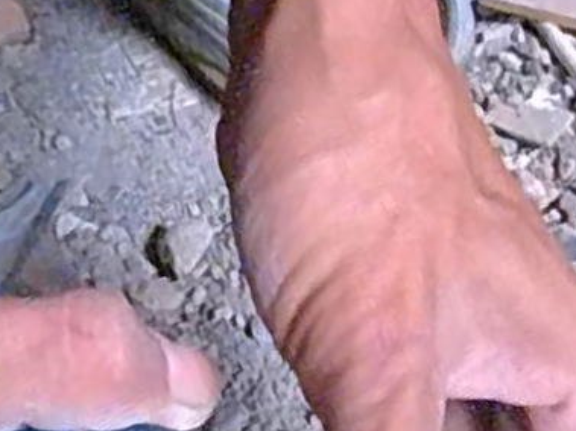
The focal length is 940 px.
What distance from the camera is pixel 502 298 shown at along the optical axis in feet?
0.594

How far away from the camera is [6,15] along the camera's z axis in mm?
534

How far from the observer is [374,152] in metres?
0.176

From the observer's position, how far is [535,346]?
184mm

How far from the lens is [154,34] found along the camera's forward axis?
0.502 metres

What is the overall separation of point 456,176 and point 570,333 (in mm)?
40

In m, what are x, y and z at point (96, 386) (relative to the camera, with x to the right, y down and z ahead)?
(-0.032, 0.029, 0.168)

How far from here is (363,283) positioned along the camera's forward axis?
0.167 m

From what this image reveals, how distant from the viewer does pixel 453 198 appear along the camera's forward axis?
18.0cm

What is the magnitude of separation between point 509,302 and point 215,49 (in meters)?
0.297

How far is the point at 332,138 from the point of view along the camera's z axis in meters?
0.177

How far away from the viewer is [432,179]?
0.179m

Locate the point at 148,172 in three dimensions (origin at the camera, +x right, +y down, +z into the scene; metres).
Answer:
(-0.062, -0.019, 0.460)

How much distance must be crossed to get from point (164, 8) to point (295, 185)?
0.315m

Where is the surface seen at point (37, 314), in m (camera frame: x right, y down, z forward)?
(-0.041, 0.017, 0.168)
